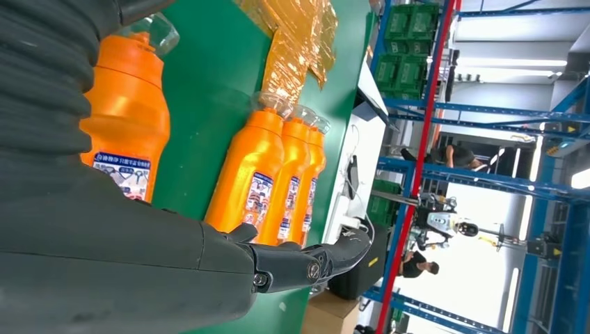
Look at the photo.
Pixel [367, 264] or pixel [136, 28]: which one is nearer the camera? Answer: pixel [136, 28]
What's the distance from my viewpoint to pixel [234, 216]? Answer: about 15.4 in
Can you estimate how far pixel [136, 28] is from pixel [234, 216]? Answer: about 9.4 in
